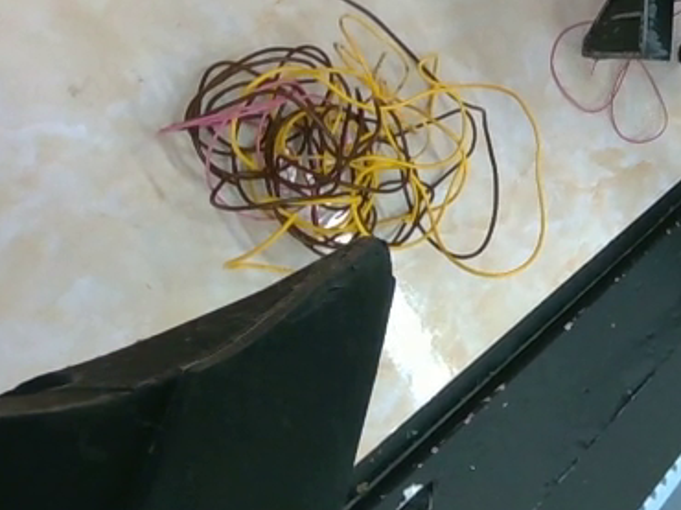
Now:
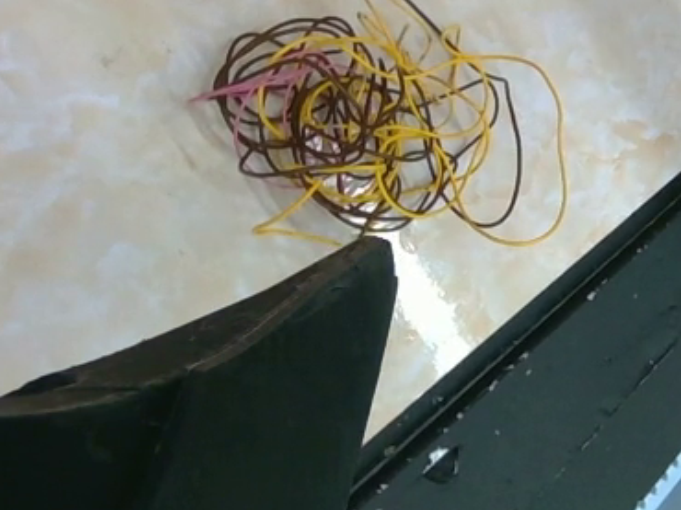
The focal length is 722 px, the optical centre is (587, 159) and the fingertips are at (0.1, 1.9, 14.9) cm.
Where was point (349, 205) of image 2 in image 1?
[323, 237]
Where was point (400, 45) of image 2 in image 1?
[377, 74]
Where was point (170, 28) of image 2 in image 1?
[141, 57]
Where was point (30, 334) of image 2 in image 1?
out of view
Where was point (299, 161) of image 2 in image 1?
[272, 192]
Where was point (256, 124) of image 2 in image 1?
[229, 154]
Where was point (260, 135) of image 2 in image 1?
[232, 165]
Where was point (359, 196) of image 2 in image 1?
[334, 227]
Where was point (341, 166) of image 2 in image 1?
[315, 198]
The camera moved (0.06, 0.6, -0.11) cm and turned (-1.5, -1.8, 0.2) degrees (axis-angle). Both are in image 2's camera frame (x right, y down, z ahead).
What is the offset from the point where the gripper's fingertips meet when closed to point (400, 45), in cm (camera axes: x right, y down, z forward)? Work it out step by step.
Match in image 1: (377, 74)
Lens distortion: small, but the point shifts too little to triangulate reliably
Depth by eye: about 36.5 cm
Right of the camera = (x - centre x) * depth / focal length = (400 - 587) * 36.5 / 722 = -9.5 cm
Down from the camera = (y - centre y) * depth / focal length = (45 - 159) * 36.5 / 722 = -5.8 cm
From the fingertips = (right, down, depth) - fingertips = (-9.5, -5.8, 36.5) - (0.1, 1.9, 14.9) = (-9.6, -7.7, 21.6) cm
If I closed now, would that point be between the fingertips? no
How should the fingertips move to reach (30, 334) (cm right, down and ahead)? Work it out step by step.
Match in image 1: out of view, so can't triangulate
Depth by eye: about 26.0 cm
Right of the camera: about -20.4 cm
Down from the camera: about 6.4 cm
From the fingertips = (right, down, depth) - fingertips = (-20.4, 6.4, 26.0) - (0.1, 1.9, 14.9) = (-20.5, 4.5, 11.1) cm
If I closed now, would that point be between the fingertips? no
